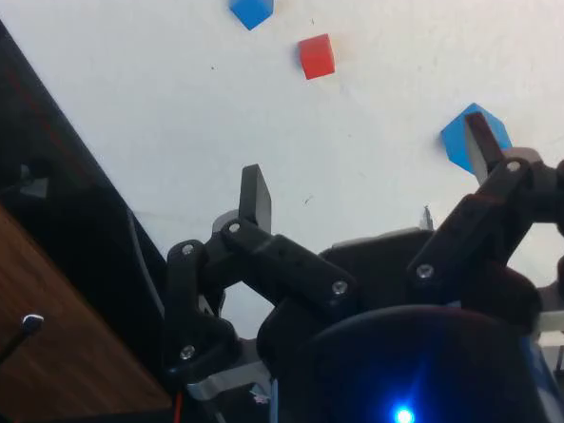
Question: Camera distance of the surface at (374, 18)?
(a) 31.2cm
(b) 56.9cm
Answer: b

Question: Camera distance of the surface at (30, 35)?
(a) 58.6cm
(b) 18.3cm
(c) 10.2cm
(d) 32.7cm
Answer: a

Question: Camera distance of the surface at (8, 143)?
(a) 76.2cm
(b) 36.7cm
(c) 158.3cm
Answer: c

Question: Camera distance of the surface at (159, 86)?
(a) 18.1cm
(b) 62.6cm
(c) 116.4cm
(d) 33.7cm
Answer: b

